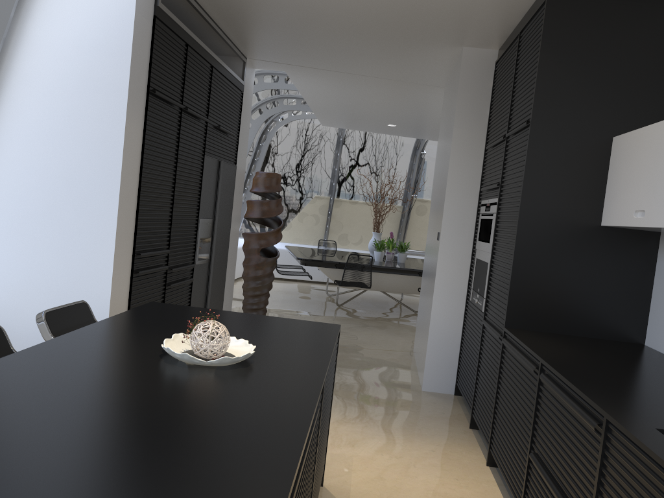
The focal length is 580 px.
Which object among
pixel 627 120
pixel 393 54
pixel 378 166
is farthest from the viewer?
pixel 378 166

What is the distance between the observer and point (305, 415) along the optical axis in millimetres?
1589

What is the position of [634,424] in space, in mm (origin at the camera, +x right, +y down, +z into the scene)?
(965, 560, 1835)

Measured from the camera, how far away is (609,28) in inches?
130

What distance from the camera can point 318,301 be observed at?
9.23 metres

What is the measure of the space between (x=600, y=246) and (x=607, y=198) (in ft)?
0.93

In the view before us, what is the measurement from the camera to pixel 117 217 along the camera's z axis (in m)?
3.49

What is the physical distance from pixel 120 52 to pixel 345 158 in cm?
809

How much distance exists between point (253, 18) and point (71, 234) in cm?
228

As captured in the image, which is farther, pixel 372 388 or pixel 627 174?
pixel 372 388

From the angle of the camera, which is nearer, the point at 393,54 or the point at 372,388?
the point at 372,388

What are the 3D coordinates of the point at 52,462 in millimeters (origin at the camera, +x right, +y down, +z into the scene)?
(-568, 434, 1167)

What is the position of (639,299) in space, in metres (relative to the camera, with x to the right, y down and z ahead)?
(1.80, 0.30, 3.37)

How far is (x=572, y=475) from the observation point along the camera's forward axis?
2193 mm

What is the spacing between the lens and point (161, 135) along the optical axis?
13.1 ft

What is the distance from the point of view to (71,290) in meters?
3.54

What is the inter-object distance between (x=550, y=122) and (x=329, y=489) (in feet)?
7.86

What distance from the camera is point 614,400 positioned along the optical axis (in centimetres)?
209

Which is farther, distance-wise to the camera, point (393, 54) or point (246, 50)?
point (246, 50)

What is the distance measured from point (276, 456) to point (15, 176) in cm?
303

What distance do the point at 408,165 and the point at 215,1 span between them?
25.0ft

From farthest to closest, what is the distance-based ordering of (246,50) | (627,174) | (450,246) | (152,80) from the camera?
(246,50), (450,246), (152,80), (627,174)

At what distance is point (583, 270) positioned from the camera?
11.1 ft
